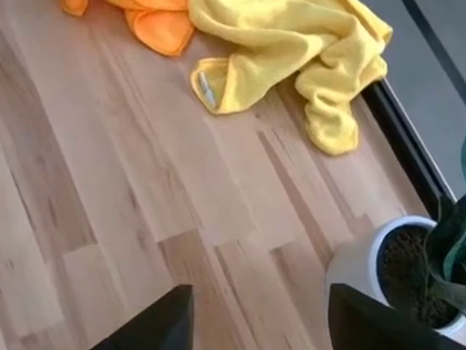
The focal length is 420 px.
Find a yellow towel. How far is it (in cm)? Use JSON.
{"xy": [319, 37], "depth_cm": 40.0}
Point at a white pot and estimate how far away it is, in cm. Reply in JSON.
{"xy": [353, 266], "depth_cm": 34.1}
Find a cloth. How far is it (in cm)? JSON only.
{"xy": [158, 18], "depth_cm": 41.2}
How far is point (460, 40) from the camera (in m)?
1.909
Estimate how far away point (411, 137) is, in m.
0.446
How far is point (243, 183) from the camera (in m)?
0.393
